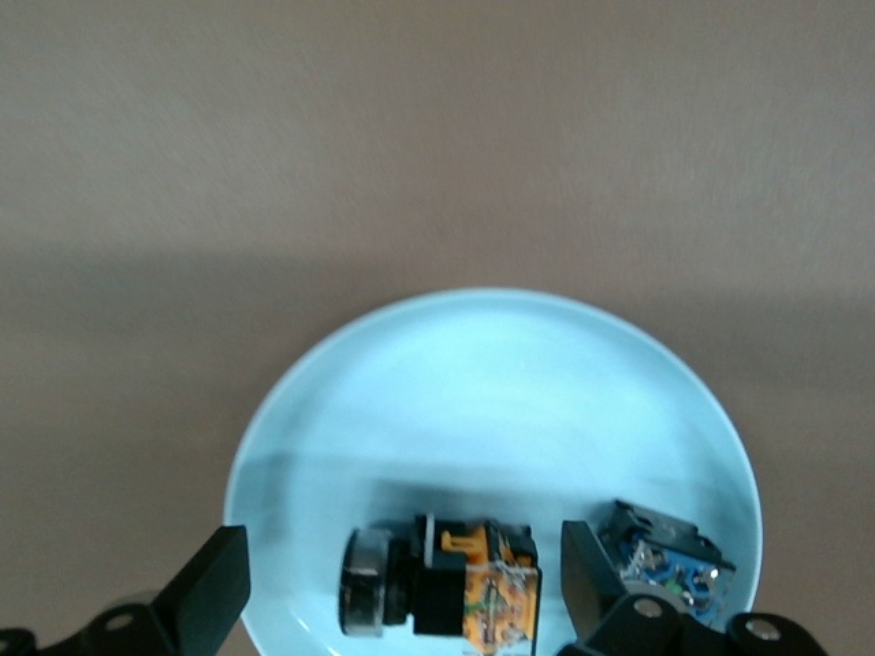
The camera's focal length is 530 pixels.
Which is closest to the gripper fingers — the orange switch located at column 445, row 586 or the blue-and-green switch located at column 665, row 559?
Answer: orange switch
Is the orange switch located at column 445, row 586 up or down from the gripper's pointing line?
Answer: down
